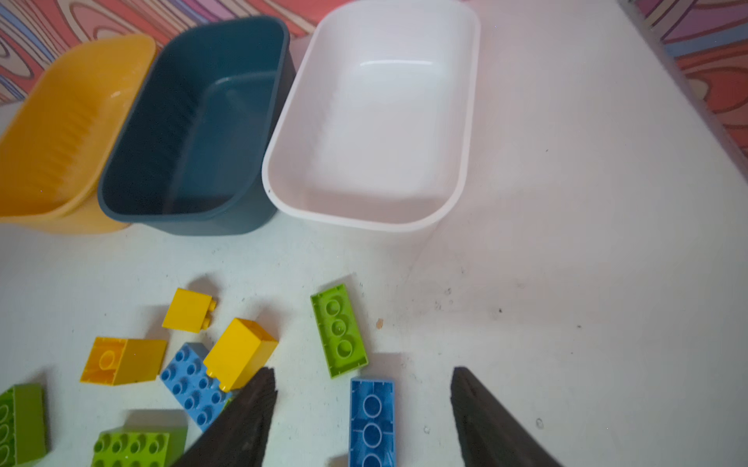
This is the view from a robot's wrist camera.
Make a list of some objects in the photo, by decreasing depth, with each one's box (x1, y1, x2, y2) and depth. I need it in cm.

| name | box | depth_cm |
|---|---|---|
| yellow plastic bin | [0, 34, 157, 234] | 33.7 |
| dark blue plastic bin | [98, 17, 295, 235] | 32.4 |
| white plastic bin | [262, 0, 480, 232] | 29.2 |
| yellow toy brick | [162, 288, 217, 333] | 23.3 |
| yellow toy brick | [80, 337, 168, 386] | 21.6 |
| green toy brick | [311, 284, 369, 378] | 21.1 |
| blue toy brick | [161, 343, 236, 431] | 20.9 |
| yellow toy brick | [204, 318, 278, 392] | 20.4 |
| blue toy brick | [349, 379, 396, 467] | 17.8 |

